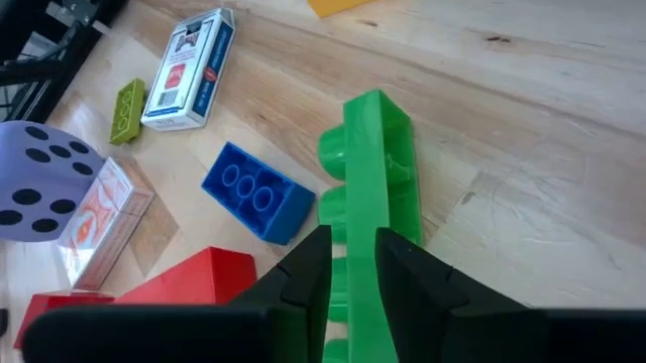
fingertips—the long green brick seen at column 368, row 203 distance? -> 0.8 inches.
